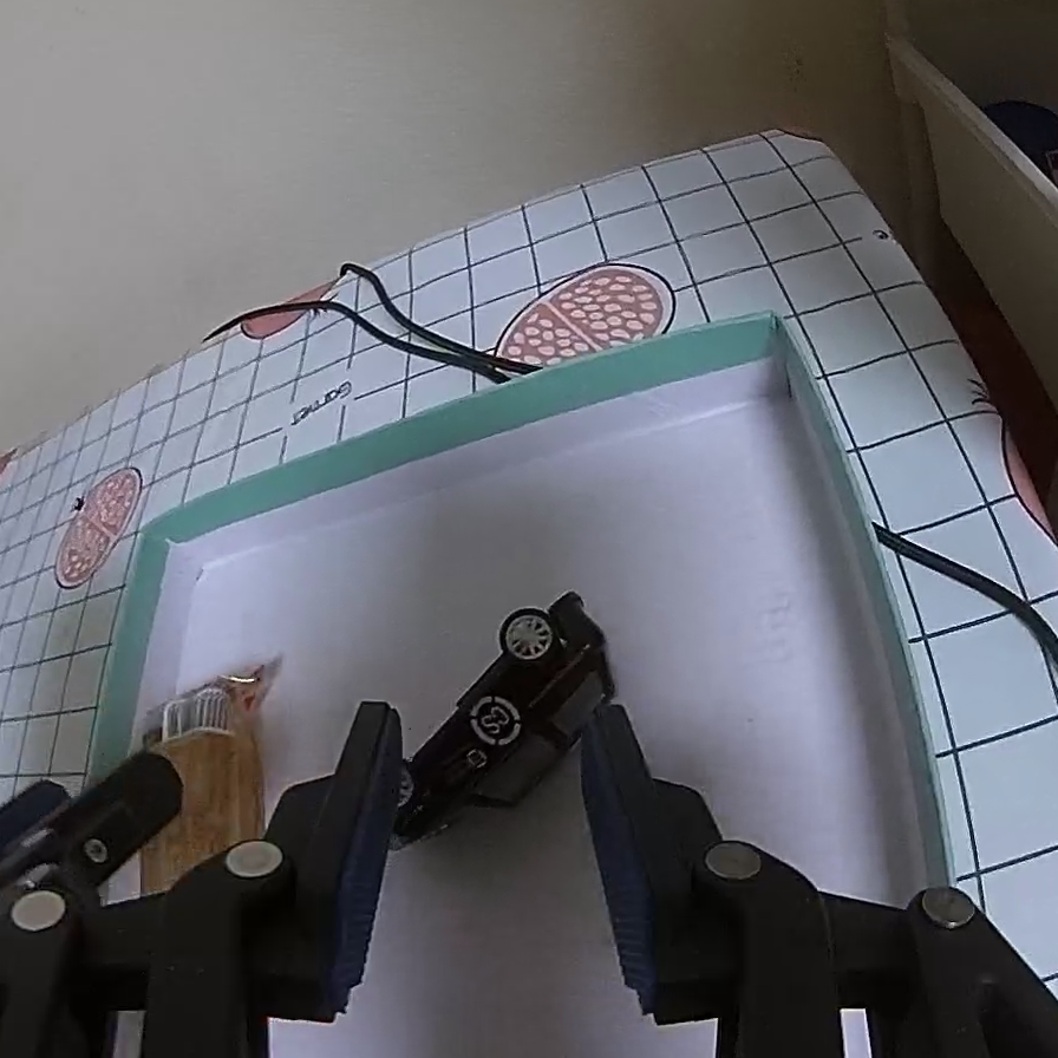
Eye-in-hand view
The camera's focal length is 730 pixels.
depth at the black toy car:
151 millimeters
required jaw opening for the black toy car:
25 millimeters
